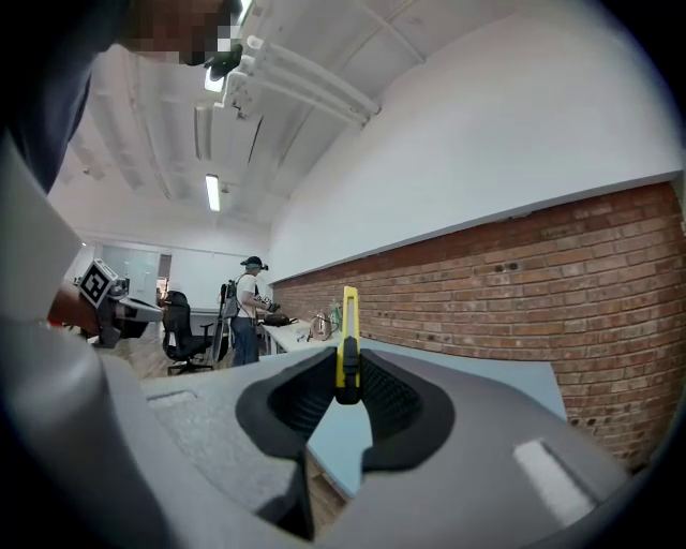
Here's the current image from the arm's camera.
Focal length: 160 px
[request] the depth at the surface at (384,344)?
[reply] 1046 millimetres
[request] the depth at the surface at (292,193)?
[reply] 2804 millimetres
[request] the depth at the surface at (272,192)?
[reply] 2748 millimetres
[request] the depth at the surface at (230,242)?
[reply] 3425 millimetres
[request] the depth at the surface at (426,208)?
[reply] 775 millimetres
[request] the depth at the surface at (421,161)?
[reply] 789 millimetres
